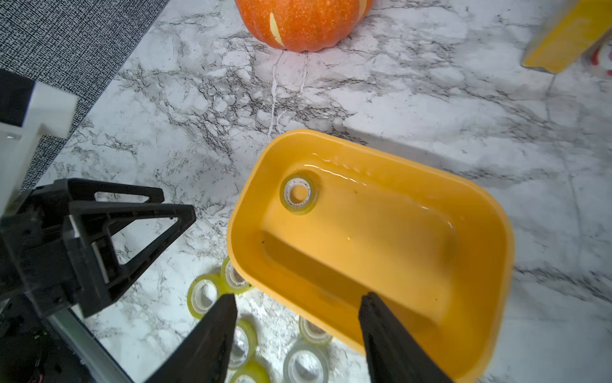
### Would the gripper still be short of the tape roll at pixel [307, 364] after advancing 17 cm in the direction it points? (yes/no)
no

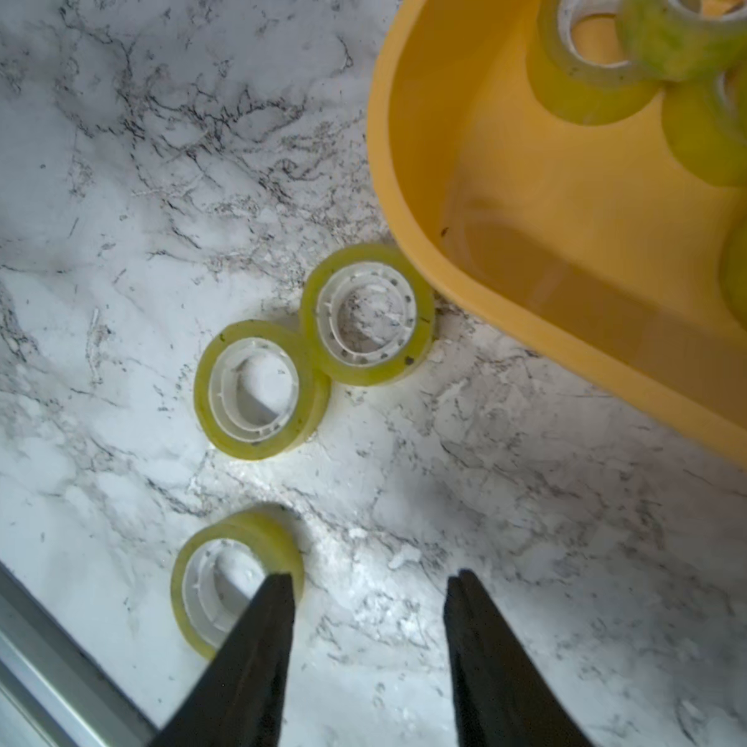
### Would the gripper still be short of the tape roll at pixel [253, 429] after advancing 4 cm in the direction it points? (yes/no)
yes

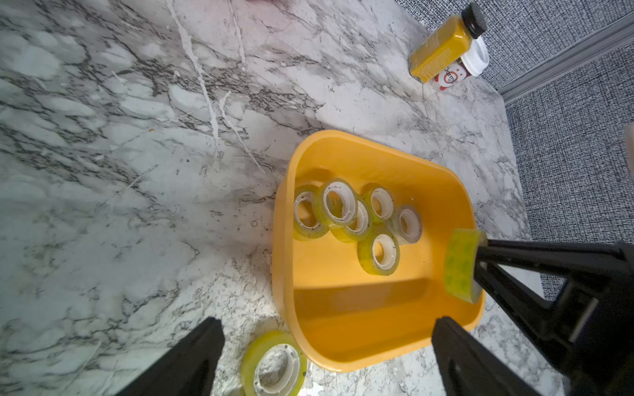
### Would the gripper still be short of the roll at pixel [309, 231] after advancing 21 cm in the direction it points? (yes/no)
no

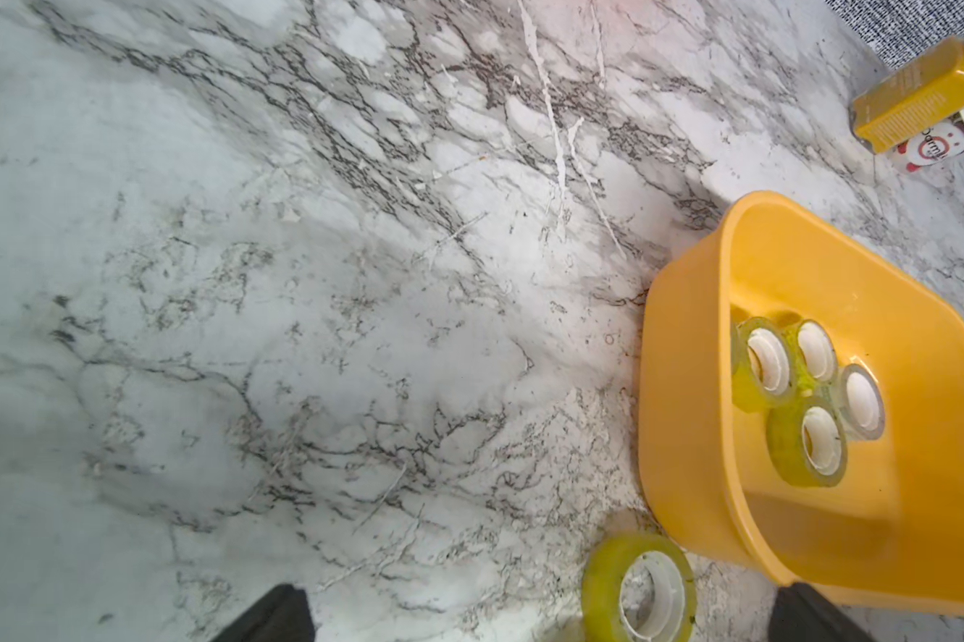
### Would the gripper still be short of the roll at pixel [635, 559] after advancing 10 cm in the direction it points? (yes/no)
no

